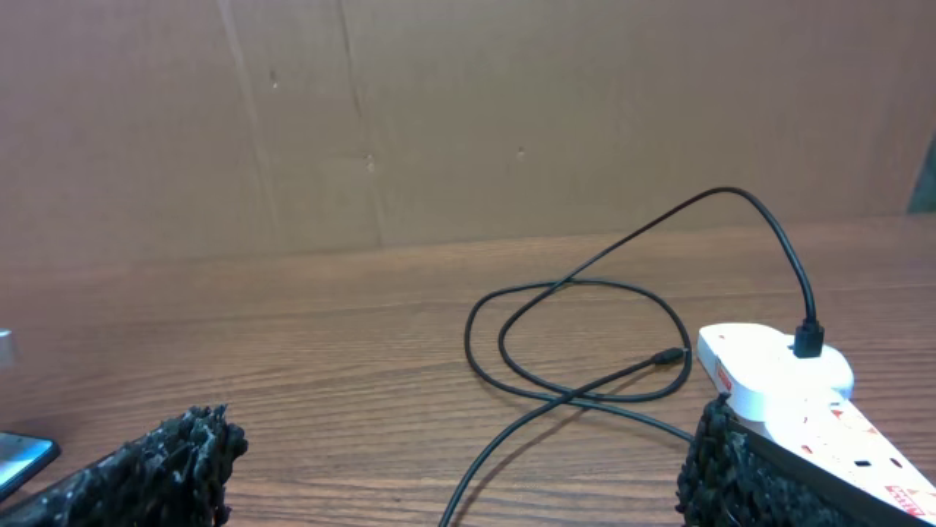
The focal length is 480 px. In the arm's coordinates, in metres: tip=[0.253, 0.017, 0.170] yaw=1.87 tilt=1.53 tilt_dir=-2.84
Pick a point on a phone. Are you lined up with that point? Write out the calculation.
Phone: pixel (27, 453)
Spot straight below the gripper: below the picture
Gap right in the picture ~ -0.347 m
Gap up in the picture ~ 0.179 m
Picture right, in the arm's axes = (cos(yaw), sin(yaw)) = (cos(1.87), sin(1.87)) = (-0.295, 0.956)
Picture up, in the arm's axes = (-sin(yaw), cos(yaw)) = (-0.956, -0.295)
Move = gap right * picture right + gap up * picture up = -0.347 * (-0.295, 0.956) + 0.179 * (-0.956, -0.295) = (-0.069, -0.385) m
Goal = tip + move = (0.253, 0.017) + (-0.069, -0.385) = (0.184, -0.368) m
Distance to move = sqrt((-0.069)**2 + (-0.385)**2) = 0.391 m
Lined up (within 0.02 m)? 0.391 >= 0.02, so no
